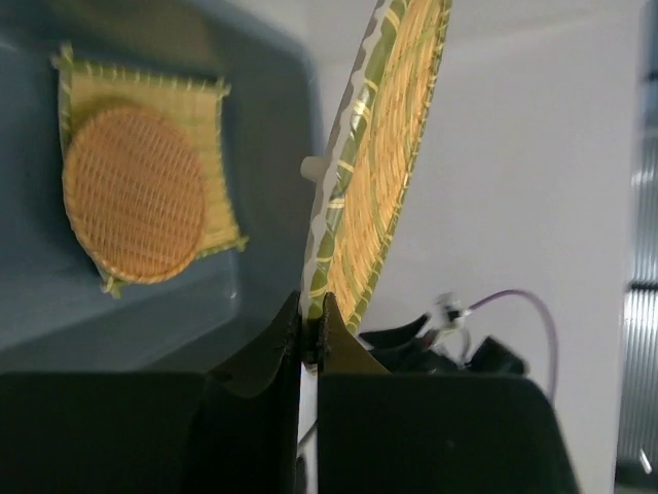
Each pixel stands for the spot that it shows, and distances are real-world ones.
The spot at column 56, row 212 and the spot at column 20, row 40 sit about 5.3 inches from each other.
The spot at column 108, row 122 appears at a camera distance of 13.7 inches.
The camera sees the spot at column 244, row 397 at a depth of 1.7 inches.
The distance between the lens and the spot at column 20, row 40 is 12.2 inches.
